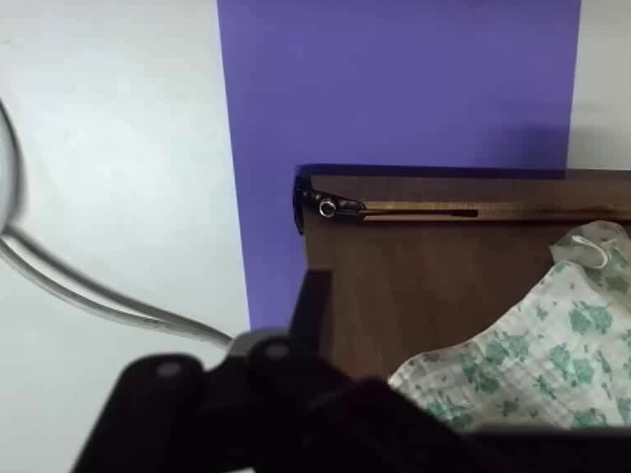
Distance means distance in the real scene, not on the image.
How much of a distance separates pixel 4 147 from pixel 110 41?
3.80 inches

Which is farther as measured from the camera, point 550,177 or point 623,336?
point 550,177

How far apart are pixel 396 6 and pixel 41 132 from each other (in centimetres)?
24.8

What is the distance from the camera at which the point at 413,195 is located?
42.6 centimetres

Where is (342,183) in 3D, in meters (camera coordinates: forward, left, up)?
(0.434, -0.019, 0.038)

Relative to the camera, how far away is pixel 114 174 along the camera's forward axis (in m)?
0.433

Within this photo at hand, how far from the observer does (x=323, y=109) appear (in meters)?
0.431

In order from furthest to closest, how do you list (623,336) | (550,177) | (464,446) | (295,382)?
(550,177) > (623,336) > (295,382) > (464,446)

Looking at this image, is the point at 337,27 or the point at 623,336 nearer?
the point at 623,336

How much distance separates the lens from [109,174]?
1.420 ft

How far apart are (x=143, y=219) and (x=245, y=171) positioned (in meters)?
0.080

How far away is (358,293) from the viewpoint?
14.75 inches

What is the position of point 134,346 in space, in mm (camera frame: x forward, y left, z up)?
(485, 136, -84)

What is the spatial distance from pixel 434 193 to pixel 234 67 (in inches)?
6.40

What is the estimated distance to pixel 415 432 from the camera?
0.086 meters

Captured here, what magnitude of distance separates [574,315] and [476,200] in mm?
129

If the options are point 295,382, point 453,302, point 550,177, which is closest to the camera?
point 295,382

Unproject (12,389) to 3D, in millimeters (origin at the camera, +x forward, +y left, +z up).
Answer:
(485, 223, -114)

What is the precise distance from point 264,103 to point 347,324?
168 millimetres

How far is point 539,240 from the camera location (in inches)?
16.47

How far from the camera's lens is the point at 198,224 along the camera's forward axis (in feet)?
1.491

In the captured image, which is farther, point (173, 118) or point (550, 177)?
point (550, 177)

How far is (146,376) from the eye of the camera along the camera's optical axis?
0.109m
